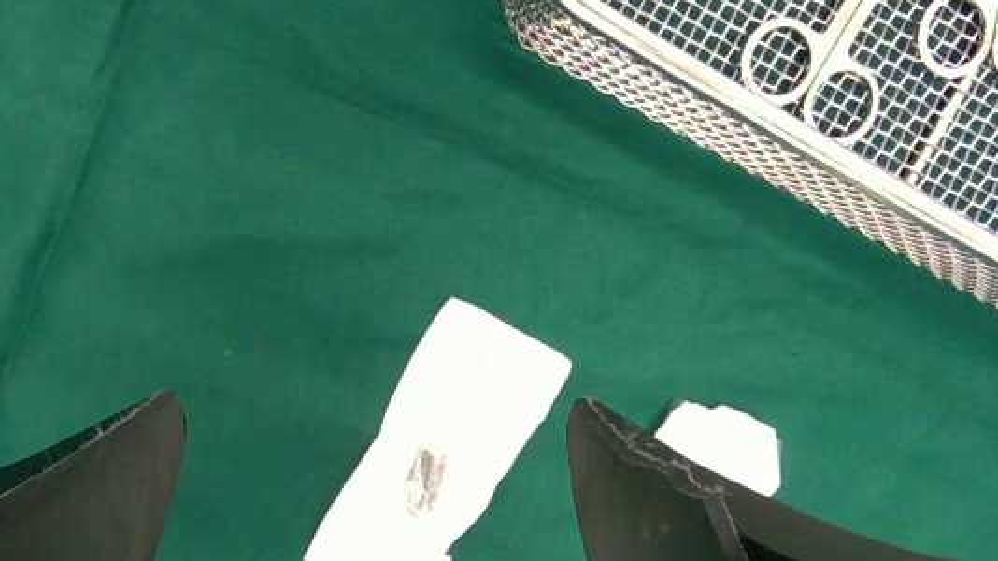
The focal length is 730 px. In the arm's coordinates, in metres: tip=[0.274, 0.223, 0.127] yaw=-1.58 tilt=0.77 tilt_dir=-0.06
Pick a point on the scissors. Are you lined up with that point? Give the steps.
Scissors: at (828, 43)
Where the gripper would land if lowered straight down: (370, 344)
Gap right in the picture ~ 0.153 m
Gap up in the picture ~ 0.103 m
Picture right, in the arm's axes = (cos(yaw), sin(yaw)) = (cos(-1.58), sin(-1.58)) = (-0.009, -1.000)
Picture up, in the arm's axes = (-sin(yaw), cos(yaw)) = (1.000, -0.009)
Move = gap right * picture right + gap up * picture up = 0.153 * (-0.009, -1.000) + 0.103 * (1.000, -0.009) = (0.102, -0.154) m
Target = tip + move = (0.274, 0.223) + (0.102, -0.154) = (0.376, 0.069) m
Length of the move = sqrt(0.102**2 + (-0.154)**2) = 0.185 m
Lined up (within 0.02 m)? 0.185 >= 0.02, so no
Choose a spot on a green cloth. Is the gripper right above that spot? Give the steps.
Green cloth: at (189, 135)
Where the gripper would land if lowered straight down: (370, 344)
Gap right in the picture ~ -0.061 m
Gap up in the picture ~ 0.069 m
Picture right, in the arm's axes = (cos(yaw), sin(yaw)) = (cos(-1.58), sin(-1.58)) = (-0.009, -1.000)
Picture up, in the arm's axes = (-sin(yaw), cos(yaw)) = (1.000, -0.009)
Move = gap right * picture right + gap up * picture up = -0.061 * (-0.009, -1.000) + 0.069 * (1.000, -0.009) = (0.070, 0.060) m
Target = tip + move = (0.274, 0.223) + (0.070, 0.060) = (0.344, 0.283) m
Length of the move = sqrt(0.070**2 + 0.060**2) = 0.092 m
Lined up (within 0.02 m)? 0.092 >= 0.02, so no
